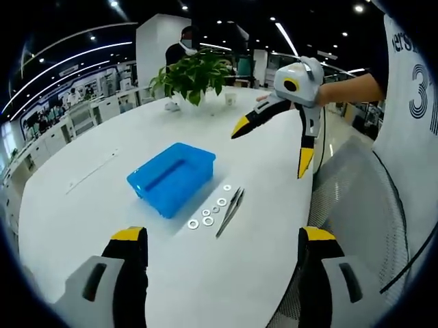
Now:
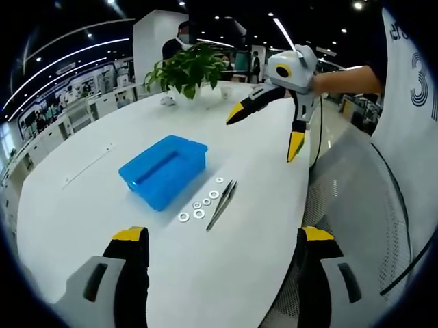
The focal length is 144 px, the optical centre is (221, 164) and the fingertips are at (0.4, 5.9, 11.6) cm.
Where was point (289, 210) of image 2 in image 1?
[295, 220]
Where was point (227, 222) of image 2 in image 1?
[236, 229]
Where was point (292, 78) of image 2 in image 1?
[300, 92]
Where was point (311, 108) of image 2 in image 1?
[318, 122]
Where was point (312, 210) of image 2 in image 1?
[315, 215]
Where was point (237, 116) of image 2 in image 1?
[242, 130]
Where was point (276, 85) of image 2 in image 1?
[281, 97]
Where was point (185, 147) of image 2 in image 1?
[193, 155]
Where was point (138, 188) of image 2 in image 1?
[147, 195]
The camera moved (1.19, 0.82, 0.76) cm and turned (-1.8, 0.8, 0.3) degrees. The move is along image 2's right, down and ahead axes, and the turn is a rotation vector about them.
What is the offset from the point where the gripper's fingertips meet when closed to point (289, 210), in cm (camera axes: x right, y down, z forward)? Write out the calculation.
Same point in image 1: (295, 220)
Lens distortion: too large to triangulate
Estimated depth ~ 24.0 cm
Right of the camera ~ 12.9 cm
Down from the camera ~ 8.6 cm
From the fingertips = (right, down, depth) - fingertips = (12.9, 8.6, 24.0) - (0.4, 5.9, 11.6) = (12.5, 2.7, 12.4) cm
Would closing now pinch that exact spot? no
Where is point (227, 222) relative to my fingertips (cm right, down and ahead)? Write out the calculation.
Same point in image 1: (236, 229)
Lens distortion: small
With the camera's turn undone = (236, 229) rotated by (1.8, -0.8, -0.3) degrees = (234, 223)
Shift in x = 234 - 227 = 7 px, too small to triangulate
Estimated depth ~ 22.5 cm
Right of the camera ~ 1.1 cm
Down from the camera ~ 9.7 cm
From the fingertips = (right, down, depth) - fingertips = (1.1, 9.7, 22.5) - (0.4, 5.9, 11.6) = (0.7, 3.8, 10.9) cm
Would closing now pinch that exact spot? no
